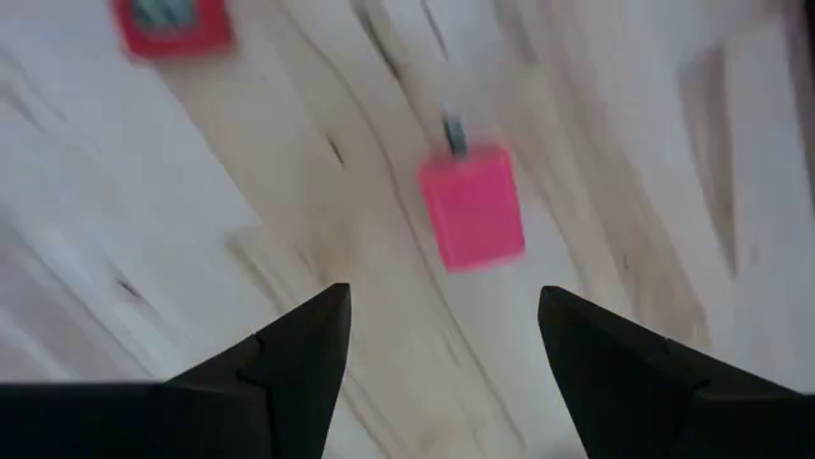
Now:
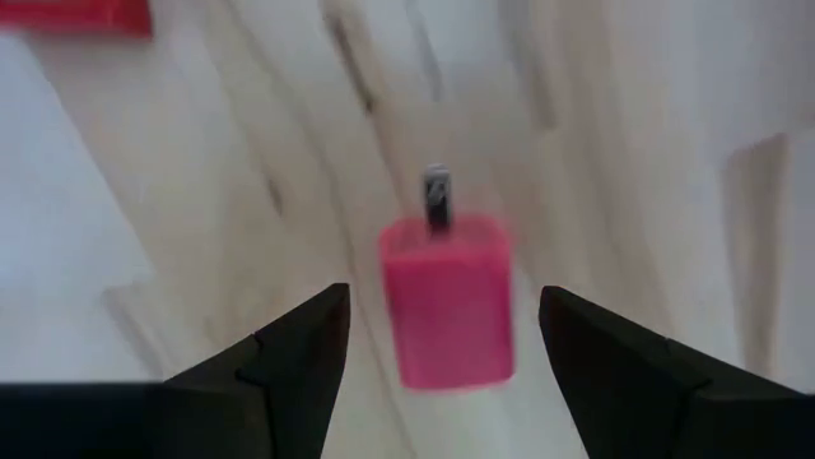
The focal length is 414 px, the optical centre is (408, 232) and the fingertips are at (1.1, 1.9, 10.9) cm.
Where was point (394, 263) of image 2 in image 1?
[429, 184]
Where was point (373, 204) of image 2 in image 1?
[408, 145]
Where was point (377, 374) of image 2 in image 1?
[424, 268]
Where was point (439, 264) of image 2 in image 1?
[463, 180]
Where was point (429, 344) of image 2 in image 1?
[462, 235]
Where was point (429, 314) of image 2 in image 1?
[460, 215]
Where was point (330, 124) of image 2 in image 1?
[369, 90]
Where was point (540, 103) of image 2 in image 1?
[523, 50]
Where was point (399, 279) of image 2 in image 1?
[434, 195]
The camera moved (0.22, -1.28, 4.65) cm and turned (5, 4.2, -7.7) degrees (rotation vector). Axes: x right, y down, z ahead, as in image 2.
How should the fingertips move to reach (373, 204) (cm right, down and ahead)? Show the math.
In image 1: (408, 145)
Lens distortion: small
Corrected for the turn = (408, 145) rotated by (-5, -4.2, 7.7) degrees = (387, 181)
Parallax in y = 181 - 204 = -23 px
Pixels from centre = 181 - 232 = -51 px
Depth = (focal length * move down - pixels from centre * move ahead) / parallax = (414 * (-1.28) - (-51) * 4.65) / (-23) = (-529.92 - (-237.15)) / (-23) = -292.77 / (-23) = 12.7 cm
Right of the camera = (x - centre x) * depth / focal length = (373 - 408) * 12.7 / 414 = -1.1 cm
Down from the camera = (y - centre y) * depth / focal length = (204 - 232) * 12.7 / 414 = -0.9 cm
From the fingertips = (right, down, depth) - fingertips = (-1.1, -0.9, 12.7) - (1.1, 1.9, 10.9) = (-2.2, -2.8, 1.8) cm
Would the fingertips close on that exact spot? no
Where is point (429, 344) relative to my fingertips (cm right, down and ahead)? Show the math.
In image 1: (462, 235)
Lens distortion: small
Corrected for the turn = (462, 235) rotated by (-5, -4.2, 7.7) degrees = (428, 276)
Parallax in y = 276 - 344 = -68 px
Pixels from centre = 276 - 232 = 44 px
Depth = (focal length * move down - pixels from centre * move ahead) / parallax = (414 * (-1.28) - 44 * 4.65) / (-68) = (-529.92 - 204.6) / (-68) = -734.52 / (-68) = 10.8 cm
Right of the camera = (x - centre x) * depth / focal length = (429 - 408) * 10.8 / 414 = 0.5 cm
Down from the camera = (y - centre y) * depth / focal length = (344 - 232) * 10.8 / 414 = 2.9 cm
From the fingertips = (right, down, depth) - fingertips = (0.5, 2.9, 10.8) - (1.1, 1.9, 10.9) = (-0.6, 1.0, -0.1) cm
Would the fingertips close on that exact spot? yes
